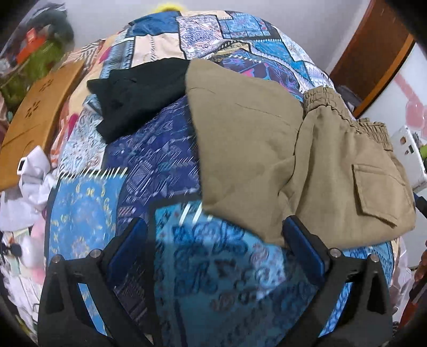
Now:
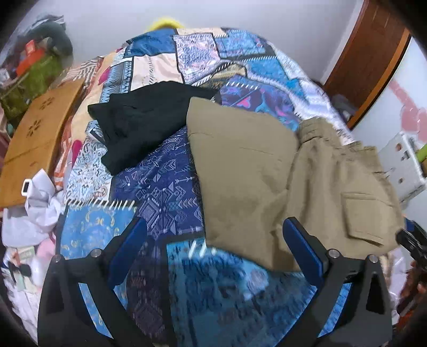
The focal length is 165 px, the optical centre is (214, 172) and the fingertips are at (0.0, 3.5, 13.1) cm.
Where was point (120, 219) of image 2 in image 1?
[111, 188]
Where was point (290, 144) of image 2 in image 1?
[296, 111]
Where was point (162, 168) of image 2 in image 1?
[157, 130]
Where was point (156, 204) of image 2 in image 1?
[148, 166]
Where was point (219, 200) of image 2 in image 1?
[218, 161]
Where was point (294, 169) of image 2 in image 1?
[300, 138]
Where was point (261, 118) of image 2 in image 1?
[266, 83]
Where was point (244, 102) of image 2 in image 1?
[247, 73]
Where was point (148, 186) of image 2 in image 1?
[141, 149]
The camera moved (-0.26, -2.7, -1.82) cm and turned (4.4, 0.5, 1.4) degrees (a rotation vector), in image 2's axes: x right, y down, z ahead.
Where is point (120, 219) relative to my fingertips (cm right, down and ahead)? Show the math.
In image 1: (111, 188)
Lens distortion: too large to triangulate
Depth by eye: about 19.1 cm
Right of the camera: about -12.8 cm
Down from the camera: about 6.5 cm
Offset = (right, down, depth) - fingertips = (-12.8, 6.5, 19.1) - (0.0, 3.5, 13.1) = (-12.8, 3.0, 6.0) cm
Between the fingers? no
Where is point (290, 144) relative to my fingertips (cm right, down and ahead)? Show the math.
In image 1: (296, 111)
Lens distortion: too large to triangulate
Depth by eye: about 17.8 cm
Right of the camera: about 9.0 cm
Down from the camera: about -3.2 cm
Offset = (right, down, depth) - fingertips = (9.0, -3.2, 17.8) - (0.0, 3.5, 13.1) = (9.0, -6.7, 4.7) cm
Between the fingers? no
